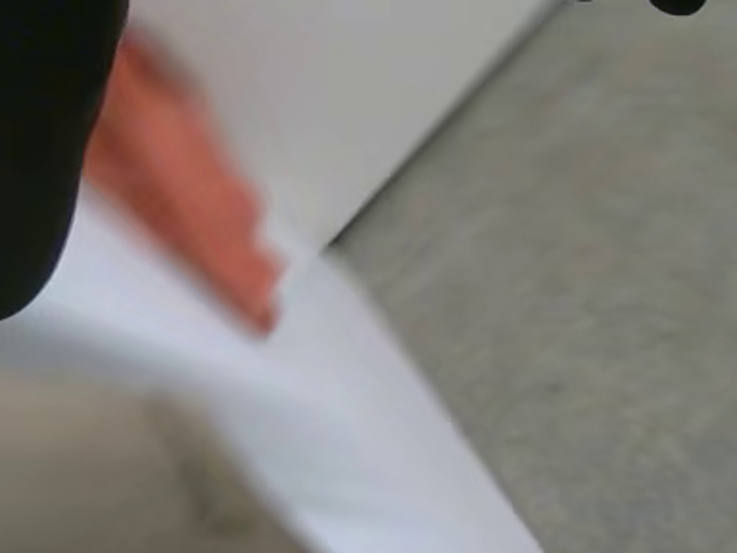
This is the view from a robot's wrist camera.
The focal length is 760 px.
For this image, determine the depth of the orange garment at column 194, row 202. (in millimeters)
about 563 mm
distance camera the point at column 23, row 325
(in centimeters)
about 37.1 cm
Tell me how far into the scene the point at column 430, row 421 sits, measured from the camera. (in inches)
about 27.9 in
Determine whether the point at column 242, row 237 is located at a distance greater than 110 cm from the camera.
no
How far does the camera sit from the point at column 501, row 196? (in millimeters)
about 832 mm
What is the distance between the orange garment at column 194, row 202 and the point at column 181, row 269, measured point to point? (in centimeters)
about 5.1 cm
